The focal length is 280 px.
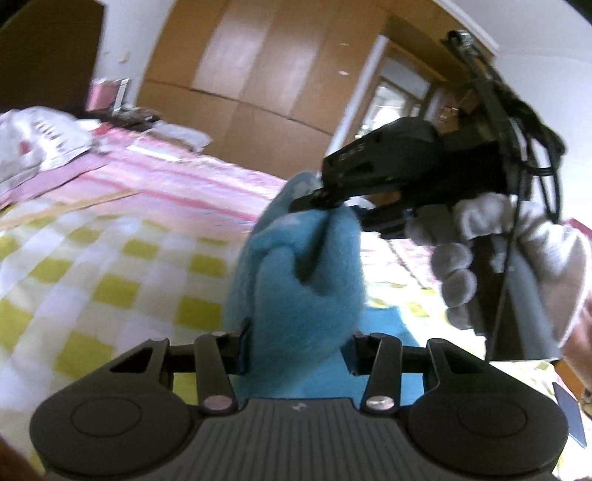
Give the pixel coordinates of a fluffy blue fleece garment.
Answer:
(296,281)

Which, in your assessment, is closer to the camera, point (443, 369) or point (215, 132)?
point (443, 369)

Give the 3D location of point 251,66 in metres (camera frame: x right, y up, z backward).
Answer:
(-0.340, 1.417, -1.671)

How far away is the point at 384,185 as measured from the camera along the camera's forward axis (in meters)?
0.15

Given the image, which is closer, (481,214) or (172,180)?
(481,214)

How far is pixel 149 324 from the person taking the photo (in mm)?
270

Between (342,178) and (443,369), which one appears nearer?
(443,369)

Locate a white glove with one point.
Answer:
[560, 264]

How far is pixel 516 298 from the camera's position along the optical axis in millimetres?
98

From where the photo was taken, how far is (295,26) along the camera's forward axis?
154.2 cm

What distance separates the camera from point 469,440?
1.61 inches

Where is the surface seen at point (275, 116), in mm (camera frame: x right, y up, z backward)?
(-170, 1081, -1911)

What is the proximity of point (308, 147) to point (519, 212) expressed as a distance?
7.139ft

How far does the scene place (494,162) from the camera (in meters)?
0.10

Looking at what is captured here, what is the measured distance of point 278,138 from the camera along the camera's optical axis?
2.01 m

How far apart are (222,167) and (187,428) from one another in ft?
3.50

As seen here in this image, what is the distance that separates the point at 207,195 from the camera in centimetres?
68.9

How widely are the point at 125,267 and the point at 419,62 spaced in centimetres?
323.5

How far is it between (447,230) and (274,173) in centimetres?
214.0
